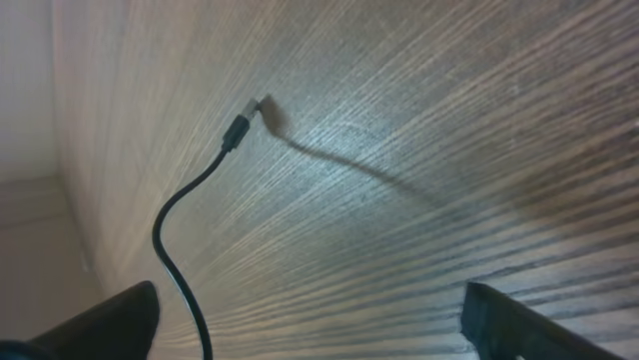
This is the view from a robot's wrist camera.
what is distance between the surface at <294, 155> and the surface at <149, 250>
Report lengths in inches.
13.0 inches

How much further from the camera does the surface at <294, 155> appear to be than the surface at <571, 143> in inches?
3.4 inches

Which is farther out, the surface at <476, 318> or the surface at <259, 30>?
The surface at <259, 30>

depth from camera for the surface at <263, 250>
Report lengths in inches.
8.8 inches

From where this photo was taken, how far away is the surface at <149, 250> in inches?
16.4 inches

how far away is the surface at <503, 169> from the camera in this shot
Report lengths in inches.
4.3 inches

